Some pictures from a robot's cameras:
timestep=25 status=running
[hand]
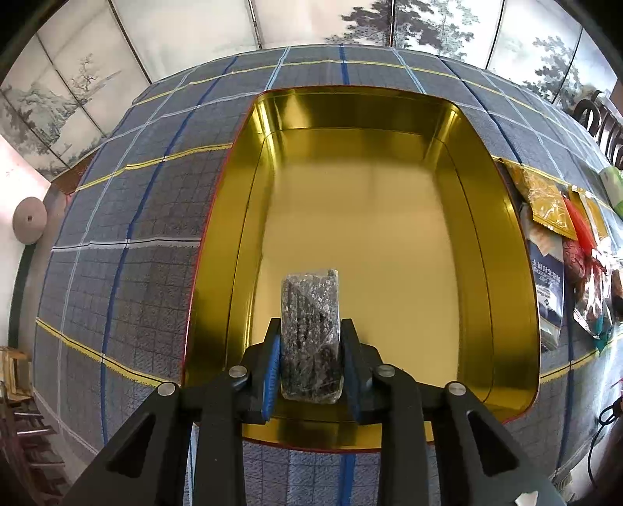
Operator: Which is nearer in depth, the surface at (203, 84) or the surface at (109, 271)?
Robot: the surface at (109, 271)
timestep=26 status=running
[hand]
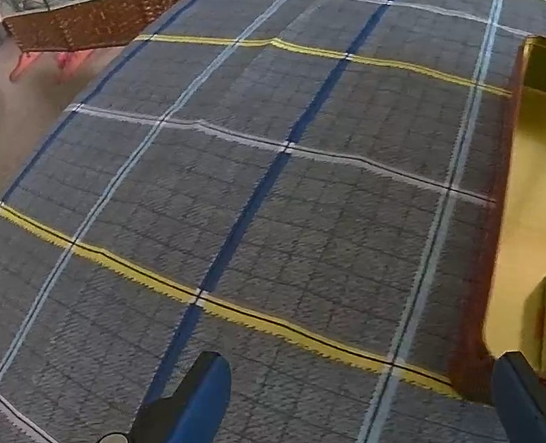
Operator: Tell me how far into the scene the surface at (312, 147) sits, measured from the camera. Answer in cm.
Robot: around 26.0 cm
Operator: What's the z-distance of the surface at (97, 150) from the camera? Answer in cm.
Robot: around 29.9 cm
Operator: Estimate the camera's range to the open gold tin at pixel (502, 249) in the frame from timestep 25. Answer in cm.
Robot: around 12.0 cm
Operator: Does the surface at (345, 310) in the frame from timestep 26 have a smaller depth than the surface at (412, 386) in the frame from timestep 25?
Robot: no
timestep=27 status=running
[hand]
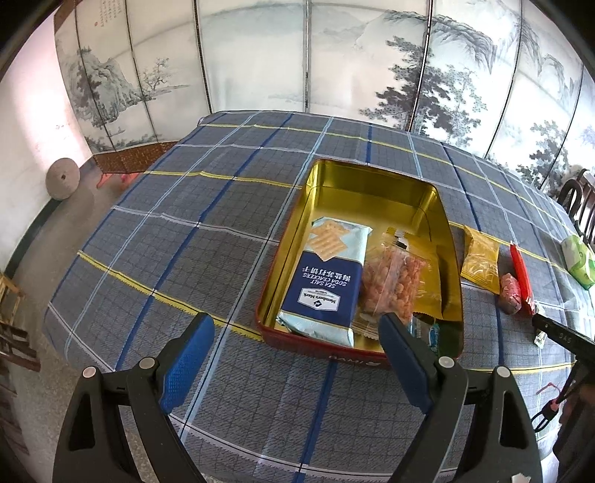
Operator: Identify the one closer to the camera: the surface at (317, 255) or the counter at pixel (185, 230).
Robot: the surface at (317, 255)
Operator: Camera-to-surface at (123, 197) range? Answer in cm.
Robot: around 33.7 cm
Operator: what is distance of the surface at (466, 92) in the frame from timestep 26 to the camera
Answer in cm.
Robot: around 27.2 cm
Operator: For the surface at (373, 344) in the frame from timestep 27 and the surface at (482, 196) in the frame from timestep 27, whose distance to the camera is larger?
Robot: the surface at (482, 196) in the frame from timestep 27
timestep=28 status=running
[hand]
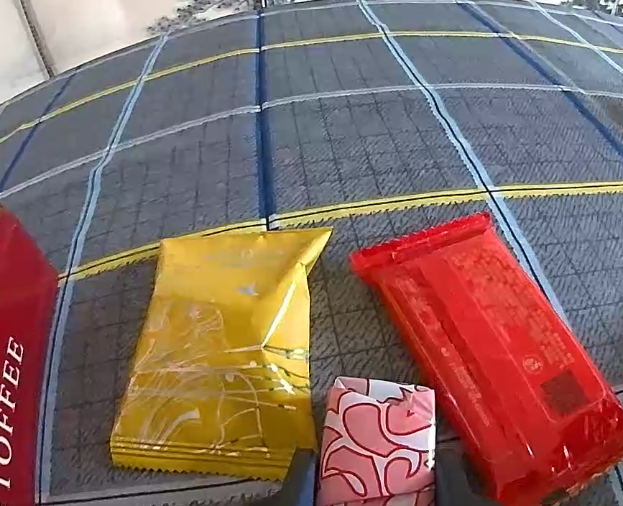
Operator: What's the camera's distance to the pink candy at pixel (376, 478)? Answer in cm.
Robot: around 9.7 cm
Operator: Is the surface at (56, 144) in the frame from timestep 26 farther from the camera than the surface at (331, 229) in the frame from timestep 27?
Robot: yes
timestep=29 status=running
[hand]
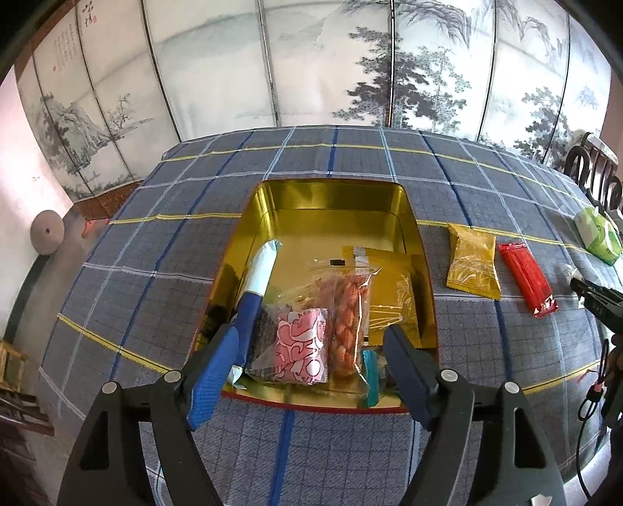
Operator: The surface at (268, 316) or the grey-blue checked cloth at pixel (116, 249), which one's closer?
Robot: the surface at (268, 316)
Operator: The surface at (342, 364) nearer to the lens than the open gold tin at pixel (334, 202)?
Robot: yes
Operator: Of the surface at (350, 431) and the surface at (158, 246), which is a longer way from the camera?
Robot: the surface at (158, 246)
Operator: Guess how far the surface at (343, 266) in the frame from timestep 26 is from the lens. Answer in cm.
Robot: around 20.9 cm
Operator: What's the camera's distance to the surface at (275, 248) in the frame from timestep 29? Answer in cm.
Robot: around 20.9 cm
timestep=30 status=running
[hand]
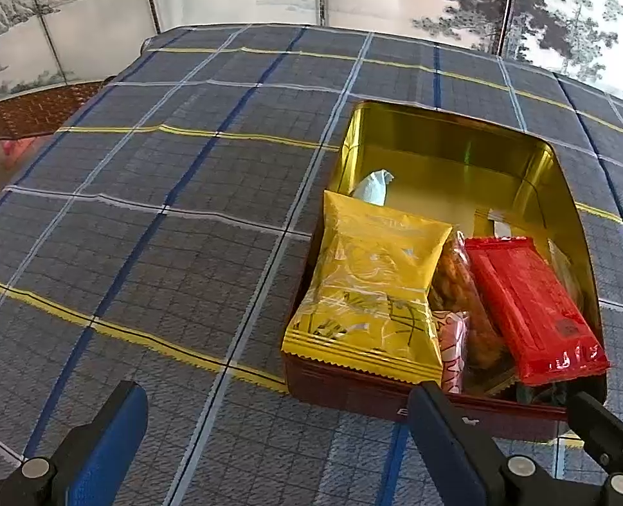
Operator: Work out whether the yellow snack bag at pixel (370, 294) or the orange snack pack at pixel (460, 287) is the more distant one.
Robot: the orange snack pack
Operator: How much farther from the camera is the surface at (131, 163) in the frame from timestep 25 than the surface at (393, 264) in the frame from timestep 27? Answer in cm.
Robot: 3.4 cm
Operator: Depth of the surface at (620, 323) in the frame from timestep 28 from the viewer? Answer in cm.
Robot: around 14.3 cm
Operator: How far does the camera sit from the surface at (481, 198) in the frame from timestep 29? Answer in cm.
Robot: around 31.2 cm
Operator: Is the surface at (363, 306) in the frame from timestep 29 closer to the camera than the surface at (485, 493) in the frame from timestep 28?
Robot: no
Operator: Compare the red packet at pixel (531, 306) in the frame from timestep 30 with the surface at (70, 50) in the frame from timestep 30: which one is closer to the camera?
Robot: the red packet at pixel (531, 306) in the frame from timestep 30
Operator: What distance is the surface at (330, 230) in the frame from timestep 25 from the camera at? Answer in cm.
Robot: around 16.2 cm
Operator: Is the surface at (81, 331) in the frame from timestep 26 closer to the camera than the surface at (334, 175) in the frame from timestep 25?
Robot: no
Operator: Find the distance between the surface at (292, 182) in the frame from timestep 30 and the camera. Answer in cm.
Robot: around 32.1 cm
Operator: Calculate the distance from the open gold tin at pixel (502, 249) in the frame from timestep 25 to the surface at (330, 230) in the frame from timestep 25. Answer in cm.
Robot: around 12.0 cm
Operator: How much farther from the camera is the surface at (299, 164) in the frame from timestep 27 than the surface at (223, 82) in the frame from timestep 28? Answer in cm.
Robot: 6.2 cm
